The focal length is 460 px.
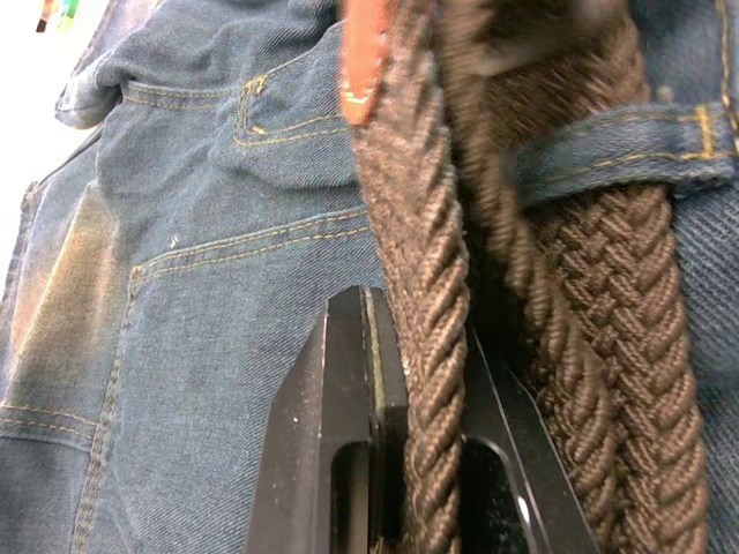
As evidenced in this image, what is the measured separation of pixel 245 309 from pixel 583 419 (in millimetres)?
125

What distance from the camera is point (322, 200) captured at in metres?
0.149

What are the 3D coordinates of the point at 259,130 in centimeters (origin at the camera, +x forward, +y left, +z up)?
(18.0, 4.1, 5.7)

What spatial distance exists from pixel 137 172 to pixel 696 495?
0.890 feet

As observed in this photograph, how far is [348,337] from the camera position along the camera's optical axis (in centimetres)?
6.7

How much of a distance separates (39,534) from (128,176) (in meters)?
0.187

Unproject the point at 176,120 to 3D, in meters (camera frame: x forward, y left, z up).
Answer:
(0.245, 0.101, 0.083)

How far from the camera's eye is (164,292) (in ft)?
0.683

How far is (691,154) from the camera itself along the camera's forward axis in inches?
3.09

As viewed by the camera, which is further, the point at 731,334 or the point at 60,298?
the point at 60,298

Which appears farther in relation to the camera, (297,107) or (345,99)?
(297,107)

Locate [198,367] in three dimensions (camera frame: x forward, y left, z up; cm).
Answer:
(17.7, 6.5, -3.6)

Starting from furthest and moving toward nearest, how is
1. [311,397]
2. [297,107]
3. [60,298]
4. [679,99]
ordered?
[60,298] → [297,107] → [679,99] → [311,397]

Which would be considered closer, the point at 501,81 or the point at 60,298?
the point at 501,81

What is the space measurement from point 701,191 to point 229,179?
0.542 feet

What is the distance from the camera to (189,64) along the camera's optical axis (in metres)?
0.241

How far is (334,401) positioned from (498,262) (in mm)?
33

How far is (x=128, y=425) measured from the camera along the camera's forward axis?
20.1cm

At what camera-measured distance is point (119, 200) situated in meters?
0.252

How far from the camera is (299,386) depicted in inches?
2.51

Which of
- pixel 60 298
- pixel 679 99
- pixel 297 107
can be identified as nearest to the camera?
pixel 679 99

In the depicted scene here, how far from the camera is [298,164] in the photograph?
0.156 m

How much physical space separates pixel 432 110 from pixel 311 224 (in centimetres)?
9.3
